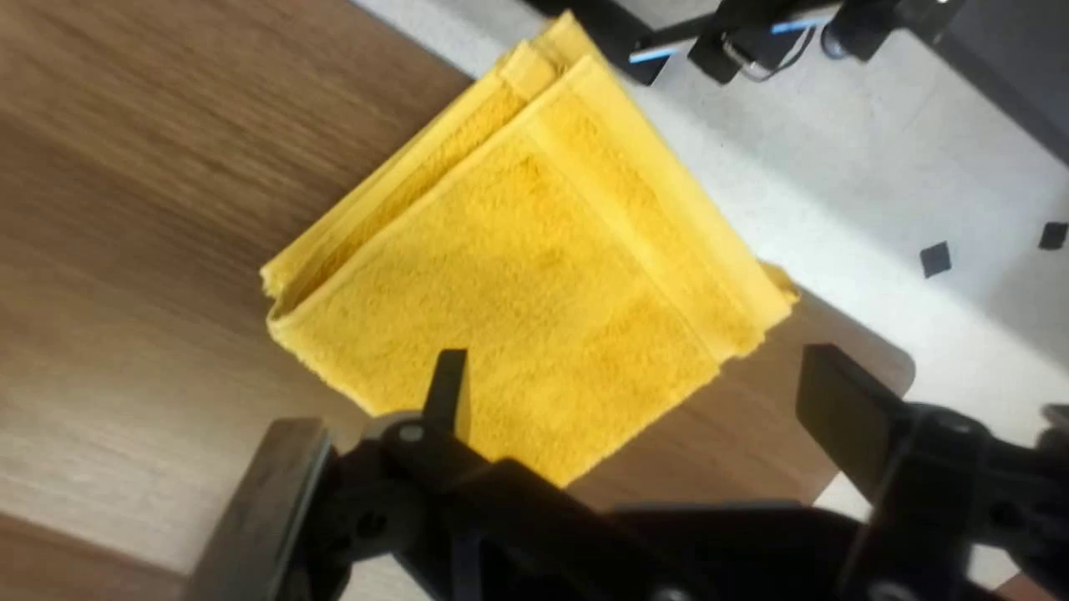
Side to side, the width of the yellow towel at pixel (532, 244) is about 6.6 inches.
